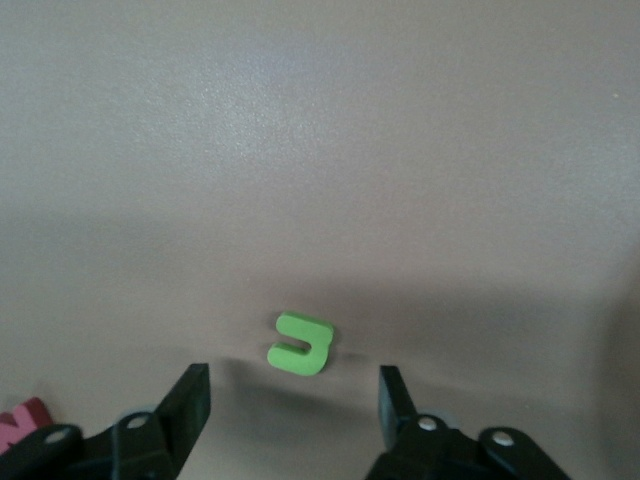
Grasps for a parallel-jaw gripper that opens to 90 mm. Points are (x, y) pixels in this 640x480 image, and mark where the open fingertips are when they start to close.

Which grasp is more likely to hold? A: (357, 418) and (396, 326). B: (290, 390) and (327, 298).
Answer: B

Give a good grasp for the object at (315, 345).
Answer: [[251, 324], [353, 360]]

